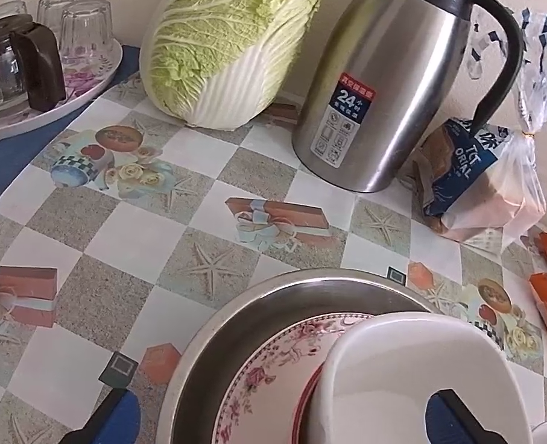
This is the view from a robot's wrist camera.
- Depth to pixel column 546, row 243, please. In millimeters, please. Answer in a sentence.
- In camera coordinates, pixel column 546, row 243 has a depth of 415 mm.
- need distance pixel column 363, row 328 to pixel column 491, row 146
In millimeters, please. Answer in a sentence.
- The estimated distance from pixel column 491, row 146 to pixel column 363, row 328 is 272 mm.
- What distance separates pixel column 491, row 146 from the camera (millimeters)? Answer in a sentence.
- The camera's distance to pixel column 491, row 146 comes out to 310 mm.
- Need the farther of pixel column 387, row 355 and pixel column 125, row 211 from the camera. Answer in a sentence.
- Out of pixel column 387, row 355 and pixel column 125, row 211, the one further from the camera is pixel column 125, row 211.
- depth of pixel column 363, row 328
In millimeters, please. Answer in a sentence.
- Pixel column 363, row 328 has a depth from the camera of 139 mm.
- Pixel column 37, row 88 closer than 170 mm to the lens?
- No
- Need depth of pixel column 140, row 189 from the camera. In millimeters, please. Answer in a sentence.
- Measured from the camera, pixel column 140, row 189 is 319 mm away.
